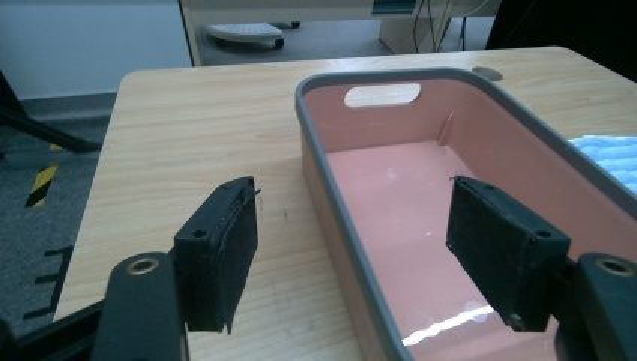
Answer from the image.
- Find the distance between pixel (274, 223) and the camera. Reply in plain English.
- 287 mm, roughly.
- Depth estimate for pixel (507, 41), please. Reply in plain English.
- Maybe 1400 mm.
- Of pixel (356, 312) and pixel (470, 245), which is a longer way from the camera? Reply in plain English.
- Pixel (356, 312) is deeper.
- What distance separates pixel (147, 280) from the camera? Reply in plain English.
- It's roughly 60 mm from the lens.
